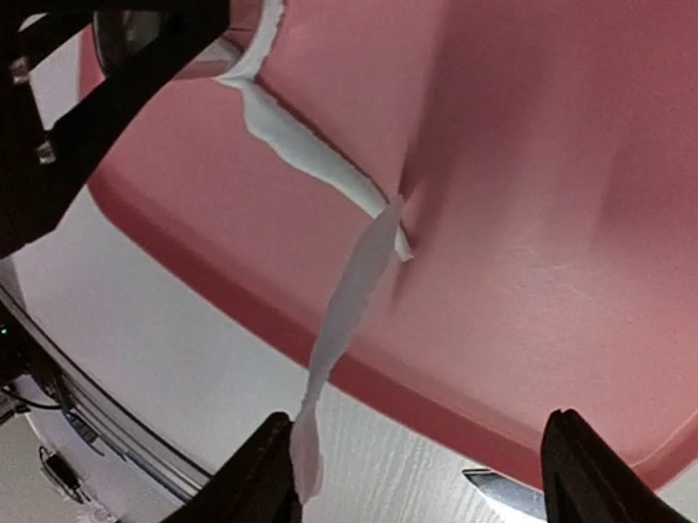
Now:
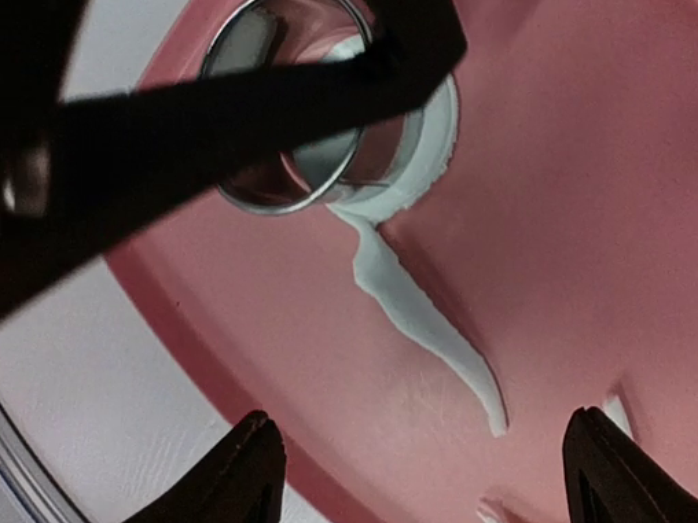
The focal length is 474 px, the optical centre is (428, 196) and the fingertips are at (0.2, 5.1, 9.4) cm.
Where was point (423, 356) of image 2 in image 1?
[319, 188]
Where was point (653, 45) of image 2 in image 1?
out of view
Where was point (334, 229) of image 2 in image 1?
[228, 98]
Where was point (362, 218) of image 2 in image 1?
[240, 78]
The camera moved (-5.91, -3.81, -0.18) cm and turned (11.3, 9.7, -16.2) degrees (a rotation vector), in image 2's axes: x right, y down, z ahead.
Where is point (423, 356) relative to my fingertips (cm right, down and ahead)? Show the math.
In image 1: (319, 188)
Lens distortion: small
Corrected for the turn = (319, 188) rotated by (-11.3, -9.7, 16.2) degrees = (223, 239)
Shift in x = 223 - 423 = -200 px
Pixels from centre = 223 - 428 = -205 px
Depth = (focal length * move right - pixels from centre * move ahead) / shift = (474 * (-5.91) - (-205) * (-0.18)) / (-200) = (-2801.34 - 36.9) / (-200) = -2838.24 / (-200) = 14.2 cm
Right of the camera: about -0.1 cm
Down from the camera: about 5.0 cm
Offset = (right, down, depth) - fingertips = (-0.1, 5.0, 14.2) - (0.2, 5.1, 9.4) = (-0.3, -0.1, 4.8) cm
Between the fingers? no
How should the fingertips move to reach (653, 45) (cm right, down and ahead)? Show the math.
In image 1: out of view, so can't triangulate
Depth: about 12.5 cm
Right of the camera: about 6.7 cm
Down from the camera: about -4.5 cm
Offset = (right, down, depth) - fingertips = (6.7, -4.5, 12.5) - (0.2, 5.1, 9.4) = (6.5, -9.6, 3.1) cm
Between the fingers? no
